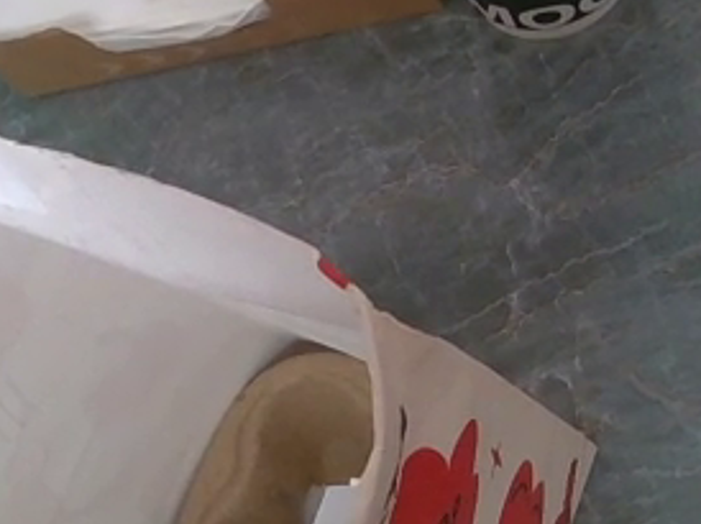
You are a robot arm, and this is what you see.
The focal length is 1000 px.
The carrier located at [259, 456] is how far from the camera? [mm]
approx. 344 millimetres
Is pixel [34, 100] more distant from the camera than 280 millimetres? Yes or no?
yes
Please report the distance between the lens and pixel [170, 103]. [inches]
approx. 17.6 inches
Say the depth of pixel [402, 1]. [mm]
approx. 405 millimetres
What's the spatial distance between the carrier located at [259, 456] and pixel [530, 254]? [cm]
approx. 12.4 centimetres
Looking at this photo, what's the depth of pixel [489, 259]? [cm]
approx. 38.0 centimetres
